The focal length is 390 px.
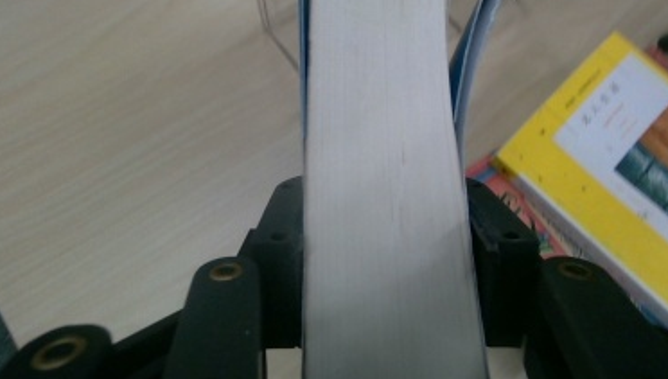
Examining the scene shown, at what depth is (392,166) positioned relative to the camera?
3.34 inches

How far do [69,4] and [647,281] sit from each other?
1.683ft

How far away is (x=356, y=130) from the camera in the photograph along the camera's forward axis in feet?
0.29

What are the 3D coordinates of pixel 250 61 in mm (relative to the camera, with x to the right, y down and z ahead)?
(-76, -116, 353)

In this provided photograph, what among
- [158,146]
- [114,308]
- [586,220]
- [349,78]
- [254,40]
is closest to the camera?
[349,78]

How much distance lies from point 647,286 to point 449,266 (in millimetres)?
257

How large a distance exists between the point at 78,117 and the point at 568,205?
0.39 metres

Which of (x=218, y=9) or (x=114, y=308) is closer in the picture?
(x=114, y=308)

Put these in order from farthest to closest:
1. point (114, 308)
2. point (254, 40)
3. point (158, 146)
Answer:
point (254, 40) > point (158, 146) > point (114, 308)

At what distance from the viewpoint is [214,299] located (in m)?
0.07

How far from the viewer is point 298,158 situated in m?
0.33

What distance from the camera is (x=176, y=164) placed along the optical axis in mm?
322

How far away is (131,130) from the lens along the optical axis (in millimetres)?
326

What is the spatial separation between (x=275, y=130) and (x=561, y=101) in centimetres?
22.5

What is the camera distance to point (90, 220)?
12.01 inches

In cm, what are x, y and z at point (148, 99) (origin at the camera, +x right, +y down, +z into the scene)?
(-15.9, -7.7, 33.5)

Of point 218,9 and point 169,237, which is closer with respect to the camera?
point 169,237

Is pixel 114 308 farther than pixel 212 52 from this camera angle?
No

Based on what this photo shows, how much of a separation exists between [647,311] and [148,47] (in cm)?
44.3

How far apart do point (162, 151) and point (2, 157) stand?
0.12 metres

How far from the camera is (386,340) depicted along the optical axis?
2.84 inches

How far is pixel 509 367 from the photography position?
298 millimetres

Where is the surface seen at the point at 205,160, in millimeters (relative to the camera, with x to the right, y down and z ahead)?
(-106, -24, 325)
